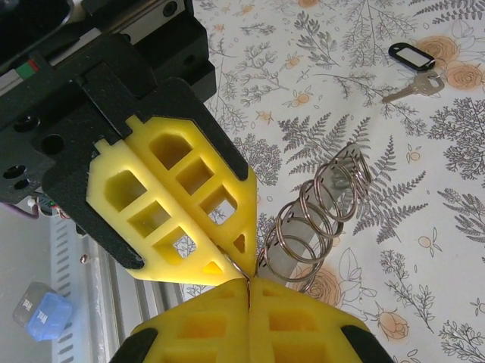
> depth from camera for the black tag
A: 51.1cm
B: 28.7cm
B
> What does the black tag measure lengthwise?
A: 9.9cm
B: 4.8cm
B
